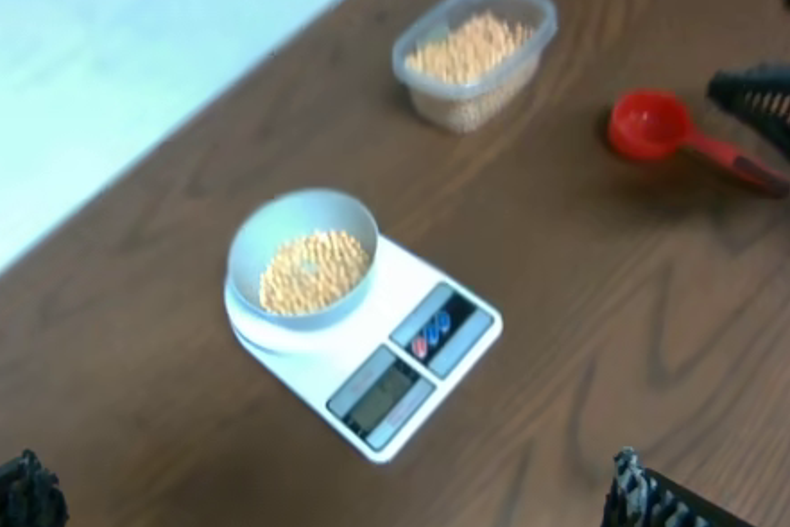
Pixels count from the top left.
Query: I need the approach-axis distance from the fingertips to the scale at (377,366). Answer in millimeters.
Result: 310 millimeters
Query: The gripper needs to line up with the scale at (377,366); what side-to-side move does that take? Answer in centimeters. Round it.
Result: Right: 3 centimeters
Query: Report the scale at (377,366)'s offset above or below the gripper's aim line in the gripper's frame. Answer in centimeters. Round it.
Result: Down: 18 centimeters
